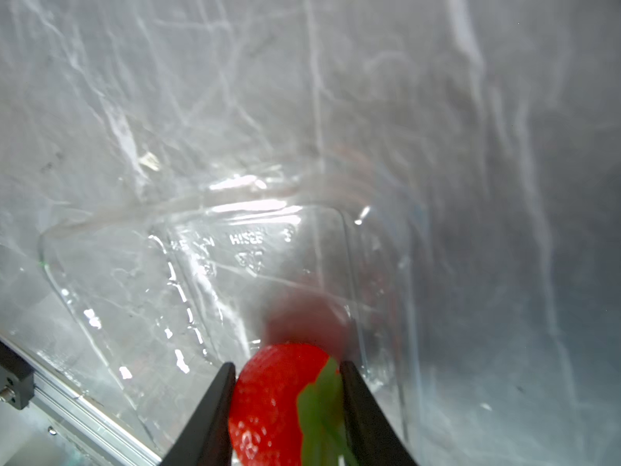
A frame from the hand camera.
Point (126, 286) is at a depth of 11.7 cm.
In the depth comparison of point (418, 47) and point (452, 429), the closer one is point (418, 47).
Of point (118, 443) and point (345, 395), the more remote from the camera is point (118, 443).
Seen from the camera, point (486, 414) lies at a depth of 9.5 cm.
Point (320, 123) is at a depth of 6.9 cm.
